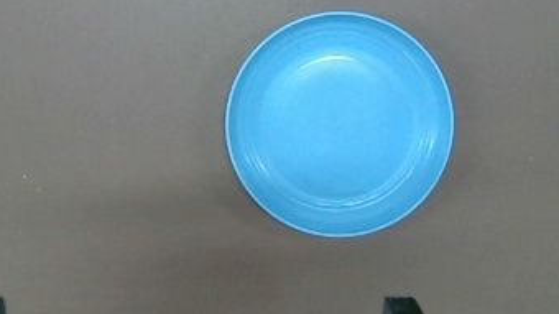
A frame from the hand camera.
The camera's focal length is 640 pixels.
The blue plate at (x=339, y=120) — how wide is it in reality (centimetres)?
19.6 cm.
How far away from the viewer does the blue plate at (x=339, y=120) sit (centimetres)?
57.0 cm.
